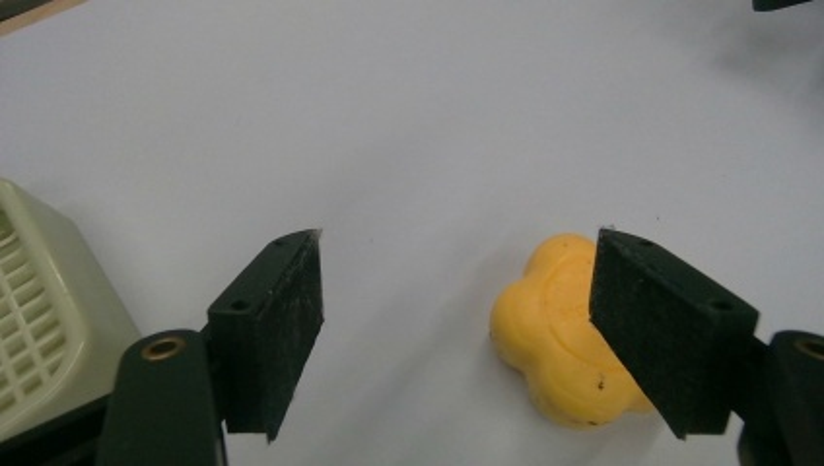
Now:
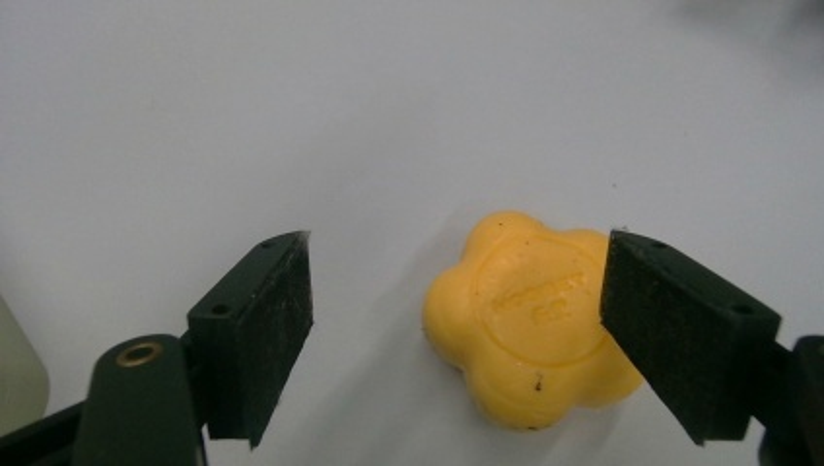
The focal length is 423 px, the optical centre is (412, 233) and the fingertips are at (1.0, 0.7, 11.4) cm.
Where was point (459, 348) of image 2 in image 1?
[528, 349]
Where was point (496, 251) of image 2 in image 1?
[561, 267]
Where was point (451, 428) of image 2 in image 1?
[511, 423]
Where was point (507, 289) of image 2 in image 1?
[572, 300]
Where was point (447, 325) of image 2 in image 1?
[518, 328]
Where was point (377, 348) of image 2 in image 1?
[443, 348]
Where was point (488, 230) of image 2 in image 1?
[552, 249]
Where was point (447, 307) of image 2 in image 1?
[517, 313]
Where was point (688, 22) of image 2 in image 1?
[722, 71]
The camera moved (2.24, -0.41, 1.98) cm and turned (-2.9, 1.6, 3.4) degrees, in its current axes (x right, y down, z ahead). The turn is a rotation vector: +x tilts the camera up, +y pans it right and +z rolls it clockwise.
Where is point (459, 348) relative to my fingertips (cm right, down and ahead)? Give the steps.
Same point in image 1: (528, 349)
Lens distortion: small
Corrected for the turn = (528, 349) rotated by (2.9, -1.6, -3.4) degrees = (520, 319)
Disparity in x = 520 - 459 = 61 px
Pixels from centre = 520 - 412 = 108 px
Depth = (focal length * move right - pixels from centre * move ahead) / disparity = (423 * 2.24 - 108 * 1.98) / 61 = (947.52 - 213.84) / 61 = 733.68 / 61 = 12.0 cm
Right of the camera = (x - centre x) * depth / focal length = (459 - 412) * 12.0 / 423 = 1.3 cm
Down from the camera = (y - centre y) * depth / focal length = (348 - 233) * 12.0 / 423 = 3.3 cm
Offset = (right, down, depth) - fingertips = (1.3, 3.3, 12.0) - (1.0, 0.7, 11.4) = (0.3, 2.6, 0.6) cm
Between the fingers? no
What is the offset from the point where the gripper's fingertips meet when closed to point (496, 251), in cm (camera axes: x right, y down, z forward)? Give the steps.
Same point in image 1: (561, 267)
Lens distortion: small
Corrected for the turn = (561, 267) rotated by (2.9, -1.6, -3.4) degrees = (549, 237)
Disparity in x = 549 - 496 = 53 px
Pixels from centre = 549 - 412 = 137 px
Depth = (focal length * move right - pixels from centre * move ahead) / disparity = (423 * 2.24 - 137 * 1.98) / 53 = (947.52 - 271.26) / 53 = 676.26 / 53 = 12.8 cm
Right of the camera = (x - centre x) * depth / focal length = (496 - 412) * 12.8 / 423 = 2.5 cm
Down from the camera = (y - centre y) * depth / focal length = (251 - 233) * 12.8 / 423 = 0.5 cm
Offset = (right, down, depth) - fingertips = (2.5, 0.5, 12.8) - (1.0, 0.7, 11.4) = (1.5, -0.2, 1.4) cm
Between the fingers? maybe
